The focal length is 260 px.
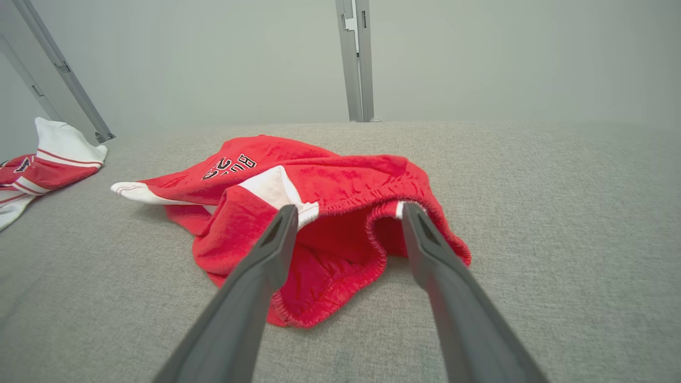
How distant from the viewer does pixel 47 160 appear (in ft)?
1.256

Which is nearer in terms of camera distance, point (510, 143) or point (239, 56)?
point (510, 143)

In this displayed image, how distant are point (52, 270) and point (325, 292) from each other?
0.280 metres

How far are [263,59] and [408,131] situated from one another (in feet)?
1.732

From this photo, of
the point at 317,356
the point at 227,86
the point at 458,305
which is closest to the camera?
the point at 458,305

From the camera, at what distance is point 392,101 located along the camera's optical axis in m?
0.714

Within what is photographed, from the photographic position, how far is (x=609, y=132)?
32.1 cm

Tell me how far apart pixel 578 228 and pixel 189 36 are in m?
0.918

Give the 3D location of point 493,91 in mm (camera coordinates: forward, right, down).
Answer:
(636, 379, -247)

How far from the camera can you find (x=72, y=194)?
1.154 feet

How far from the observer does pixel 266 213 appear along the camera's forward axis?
0.202 m

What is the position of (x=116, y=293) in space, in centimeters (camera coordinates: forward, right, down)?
(21.2, -18.6, 8.5)

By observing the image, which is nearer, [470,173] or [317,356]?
[317,356]

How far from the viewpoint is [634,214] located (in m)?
0.208

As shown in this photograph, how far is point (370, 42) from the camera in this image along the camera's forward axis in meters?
0.636

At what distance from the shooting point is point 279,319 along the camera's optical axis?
17.0cm

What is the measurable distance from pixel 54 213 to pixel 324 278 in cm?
38.1

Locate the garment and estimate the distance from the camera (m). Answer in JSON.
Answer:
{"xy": [330, 213], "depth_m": 0.159}
